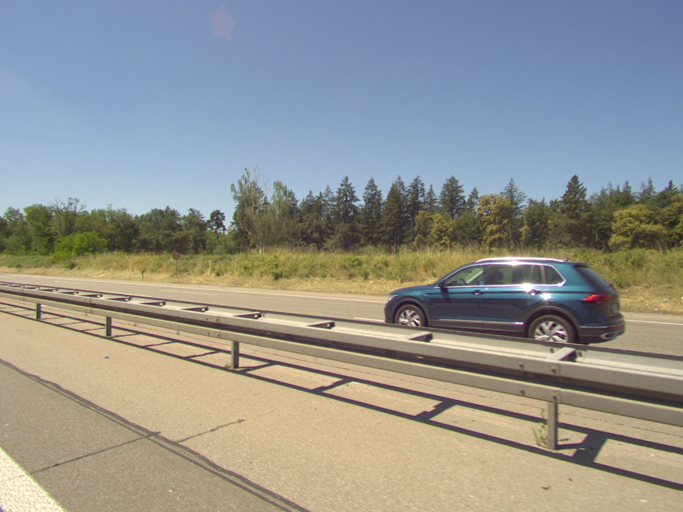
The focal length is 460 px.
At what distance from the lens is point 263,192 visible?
233 ft

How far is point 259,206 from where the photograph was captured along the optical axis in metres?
73.6

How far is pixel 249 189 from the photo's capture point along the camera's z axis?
6651 cm

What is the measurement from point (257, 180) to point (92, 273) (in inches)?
1045

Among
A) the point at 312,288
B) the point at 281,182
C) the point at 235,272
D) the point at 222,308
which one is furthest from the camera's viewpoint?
the point at 281,182

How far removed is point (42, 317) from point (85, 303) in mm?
3998

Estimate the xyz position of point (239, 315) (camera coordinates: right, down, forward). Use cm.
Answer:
(-307, 172, 1358)

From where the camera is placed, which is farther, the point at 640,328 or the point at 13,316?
the point at 13,316

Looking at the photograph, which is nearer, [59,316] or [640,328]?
[640,328]

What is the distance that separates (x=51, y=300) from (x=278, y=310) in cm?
718

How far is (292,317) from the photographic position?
12981 millimetres

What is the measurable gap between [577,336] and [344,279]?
946 inches

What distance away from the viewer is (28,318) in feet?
37.2

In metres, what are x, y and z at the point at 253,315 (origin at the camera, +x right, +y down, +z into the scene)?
(-2.64, 1.70, 13.49)

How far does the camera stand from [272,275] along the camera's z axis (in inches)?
1389

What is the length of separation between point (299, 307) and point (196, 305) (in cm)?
380

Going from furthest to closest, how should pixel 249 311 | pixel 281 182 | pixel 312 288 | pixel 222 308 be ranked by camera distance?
pixel 281 182
pixel 312 288
pixel 222 308
pixel 249 311

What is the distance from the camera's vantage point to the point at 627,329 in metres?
7.07

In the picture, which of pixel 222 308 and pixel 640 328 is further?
pixel 222 308

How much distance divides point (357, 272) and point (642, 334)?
964 inches

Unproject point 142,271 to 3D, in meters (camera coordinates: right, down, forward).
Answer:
(-20.41, 1.56, 45.73)

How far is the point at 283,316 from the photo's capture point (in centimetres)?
1330

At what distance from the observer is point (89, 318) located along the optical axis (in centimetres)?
1139
